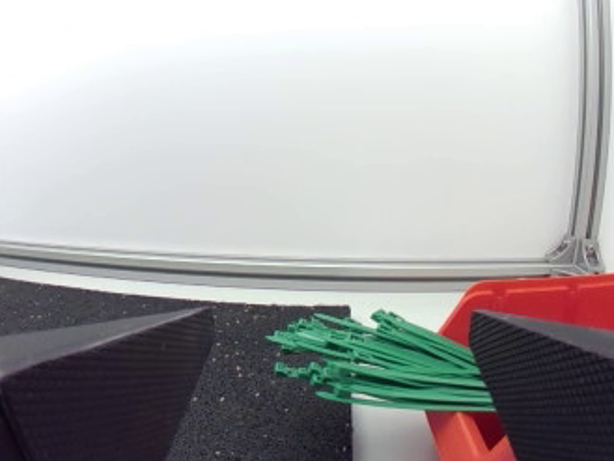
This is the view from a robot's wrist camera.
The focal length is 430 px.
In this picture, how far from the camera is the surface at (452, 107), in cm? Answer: Approximately 57.3 cm.
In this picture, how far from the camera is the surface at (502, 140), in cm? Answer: Approximately 57.7 cm.
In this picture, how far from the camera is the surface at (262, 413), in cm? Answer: Approximately 32.9 cm.
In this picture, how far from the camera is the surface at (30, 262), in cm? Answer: Approximately 65.8 cm.
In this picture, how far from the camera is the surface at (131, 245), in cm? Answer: Approximately 67.5 cm.
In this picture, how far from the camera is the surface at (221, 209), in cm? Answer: Approximately 64.4 cm.
